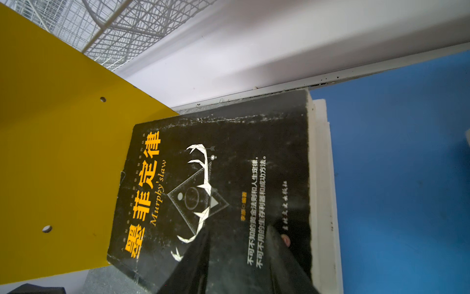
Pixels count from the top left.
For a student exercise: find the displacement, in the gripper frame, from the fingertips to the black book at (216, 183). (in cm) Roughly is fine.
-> 2 cm left, 0 cm up, 4 cm forward
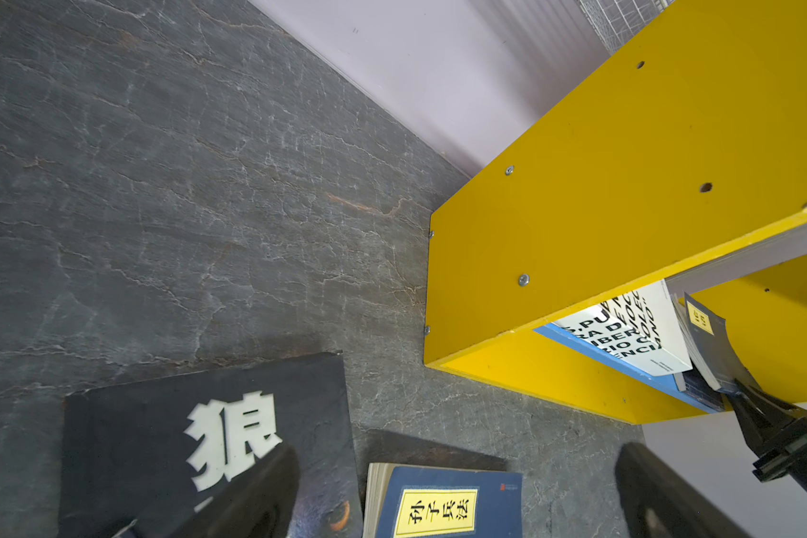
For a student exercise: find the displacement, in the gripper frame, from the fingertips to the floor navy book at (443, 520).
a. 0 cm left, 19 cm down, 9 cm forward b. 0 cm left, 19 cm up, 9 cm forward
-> a
